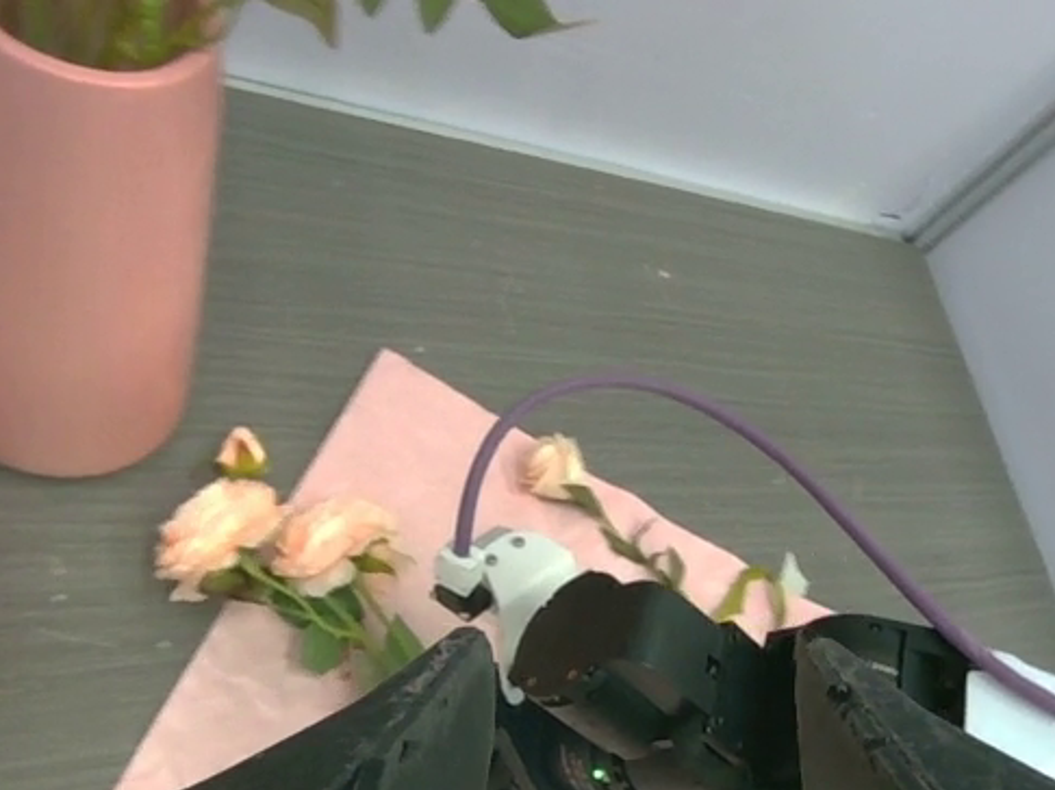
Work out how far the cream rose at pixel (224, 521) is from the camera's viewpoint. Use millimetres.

Maybe 484 mm.

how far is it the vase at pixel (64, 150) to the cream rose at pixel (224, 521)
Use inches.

Roughly 8 in.

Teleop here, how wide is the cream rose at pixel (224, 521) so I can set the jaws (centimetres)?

Approximately 4 cm.

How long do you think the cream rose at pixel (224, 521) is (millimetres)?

Approximately 70 mm.

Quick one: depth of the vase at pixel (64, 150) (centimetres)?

About 32 cm.

